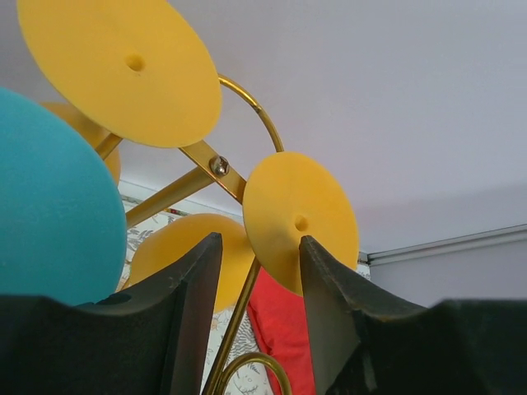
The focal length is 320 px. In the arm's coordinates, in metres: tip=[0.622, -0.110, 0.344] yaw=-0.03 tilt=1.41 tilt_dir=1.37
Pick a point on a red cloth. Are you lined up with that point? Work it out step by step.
Red cloth: pixel (275, 310)
Where the gripper would land, going straight down: (257, 241)
Error right in the picture ≈ 0.319 m
Error up in the picture ≈ 0.026 m (measured parallel to the ground, though from here the point appears below the landing spot)
Picture right, in the arm's axes = (cos(yaw), sin(yaw)) = (cos(-0.03), sin(-0.03)) = (1.000, -0.030)
Picture up, in the arm's axes = (-sin(yaw), cos(yaw)) = (0.030, 1.000)
Move = error right × picture right + error up × picture up = 0.319 × (1.000, -0.030) + 0.026 × (0.030, 1.000) = (0.320, 0.016) m
Goal = tip + move = (0.622, -0.110) + (0.320, 0.016) = (0.942, -0.094) m
Length of the move = √(0.320² + 0.016²) = 0.320 m
Lined up (within 0.02 m)? 0.320 ≥ 0.02, so no
